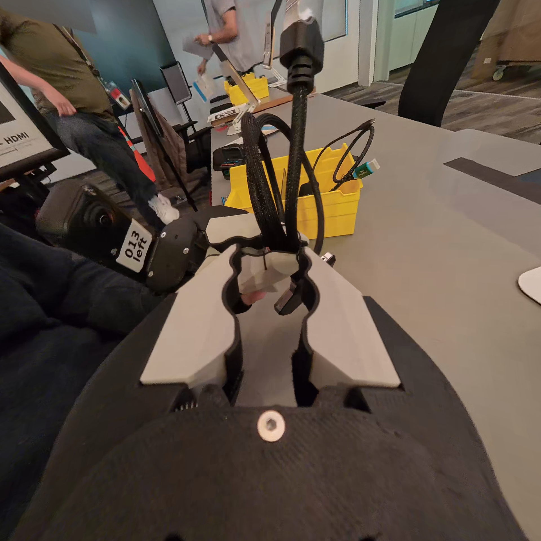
<question>From the viewpoint of this shot, is pixel 50,318 under 100 millimeters away?</question>
<answer>no</answer>
<question>From the viewpoint of this shot, is pixel 226,432 under 100 millimeters away?</question>
<answer>yes</answer>
<question>From the viewpoint of this shot, is pixel 420,79 under 570 millimeters away?</question>
<answer>no</answer>
<question>From the viewpoint of this shot, is pixel 327,334 under 100 millimeters away?</question>
<answer>yes</answer>
<question>From the viewpoint of this shot, is pixel 323,18 under 1600 millimeters away?</question>
<answer>no</answer>
